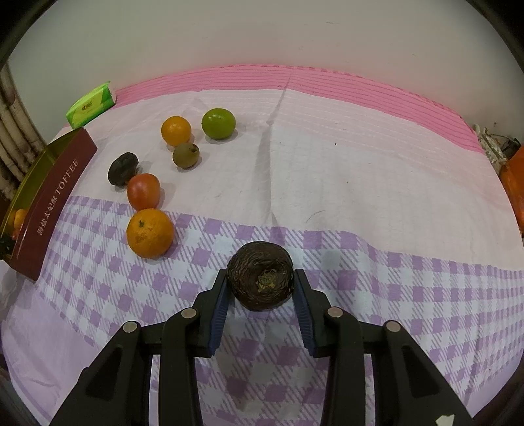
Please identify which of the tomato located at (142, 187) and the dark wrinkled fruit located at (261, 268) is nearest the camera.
dark wrinkled fruit
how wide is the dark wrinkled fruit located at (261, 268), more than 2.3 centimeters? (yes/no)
yes
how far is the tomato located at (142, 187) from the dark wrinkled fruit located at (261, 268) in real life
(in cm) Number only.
11.8
